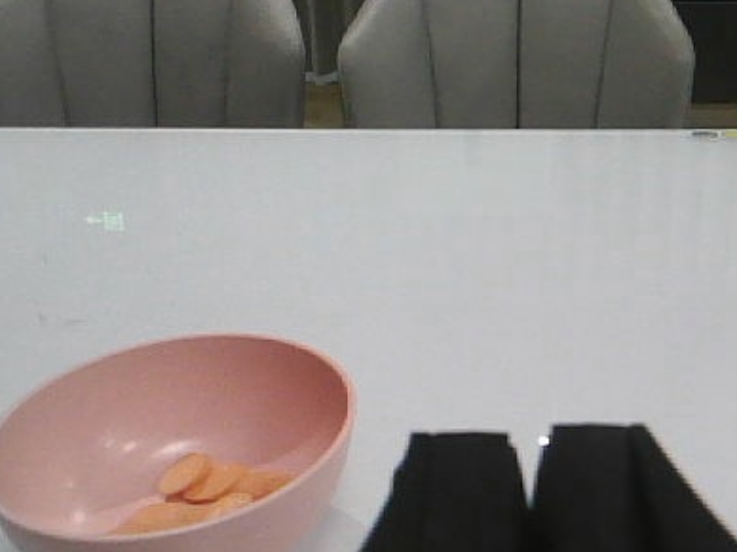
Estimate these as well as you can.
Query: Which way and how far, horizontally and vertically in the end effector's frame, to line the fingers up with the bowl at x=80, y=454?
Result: Left: 17.9 centimeters, then down: 14.5 centimeters.
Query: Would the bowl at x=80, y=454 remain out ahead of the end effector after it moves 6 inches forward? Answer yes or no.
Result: Yes.
